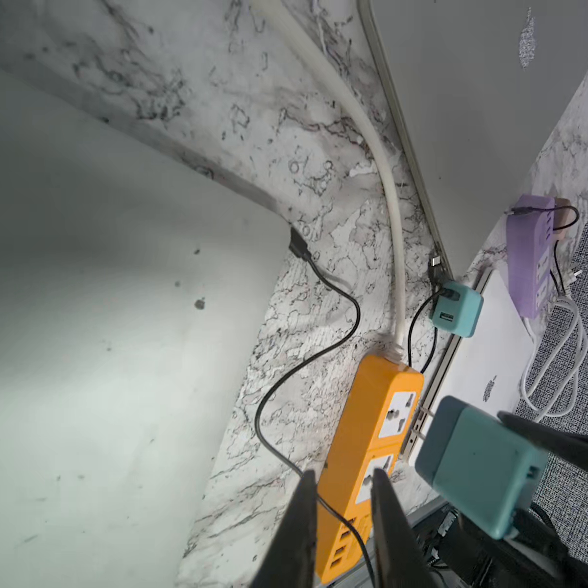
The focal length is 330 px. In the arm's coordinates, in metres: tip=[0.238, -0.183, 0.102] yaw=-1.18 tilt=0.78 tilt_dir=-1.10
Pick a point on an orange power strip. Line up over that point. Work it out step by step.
Orange power strip: at (370, 437)
Spot straight below the gripper: (215, 369)
Offset right in the image ≈ 0.089 m
Offset up in the image ≈ -0.086 m
Image right, in the arm's axes = (cos(yaw), sin(yaw)) = (cos(-1.18), sin(-1.18)) = (0.381, -0.925)
Image up, in the arm's axes = (-sin(yaw), cos(yaw)) = (0.925, 0.381)
Move = offset right × image right + offset up × image up = 0.089 × (0.381, -0.925) + (-0.086) × (0.925, 0.381) = (-0.046, -0.115) m
New position = tip + move = (0.238, -0.183) + (-0.046, -0.115) = (0.192, -0.298) m
Distance to move = √((-0.046)² + (-0.115)²) = 0.124 m
Lined up before the move (within 0.02 m)? 0.124 ≥ 0.02, so no
